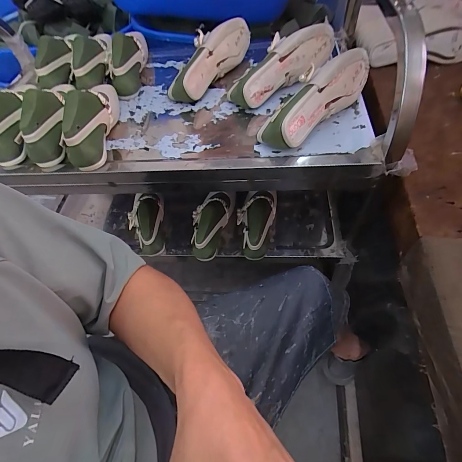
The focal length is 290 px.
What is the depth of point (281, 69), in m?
0.521
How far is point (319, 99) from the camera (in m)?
0.442
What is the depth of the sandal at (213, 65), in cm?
61.3
